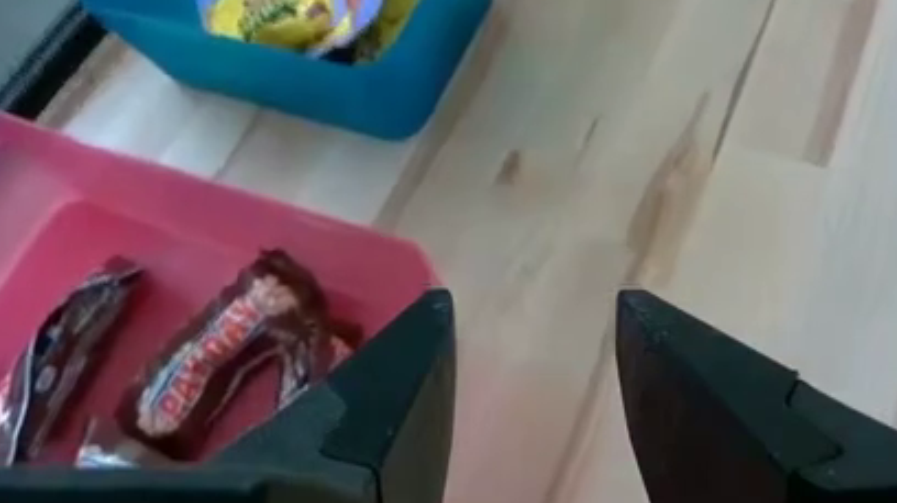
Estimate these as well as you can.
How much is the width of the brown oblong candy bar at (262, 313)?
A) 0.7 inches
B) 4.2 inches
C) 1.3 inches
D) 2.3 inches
C) 1.3 inches
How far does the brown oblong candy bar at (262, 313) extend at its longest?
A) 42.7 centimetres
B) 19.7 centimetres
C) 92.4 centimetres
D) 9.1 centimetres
D) 9.1 centimetres
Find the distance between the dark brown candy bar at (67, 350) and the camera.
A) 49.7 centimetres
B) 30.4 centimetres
B) 30.4 centimetres
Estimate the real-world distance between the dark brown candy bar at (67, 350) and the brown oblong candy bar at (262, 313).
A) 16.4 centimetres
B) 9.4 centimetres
B) 9.4 centimetres
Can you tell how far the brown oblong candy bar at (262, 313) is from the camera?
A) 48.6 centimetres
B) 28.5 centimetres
B) 28.5 centimetres
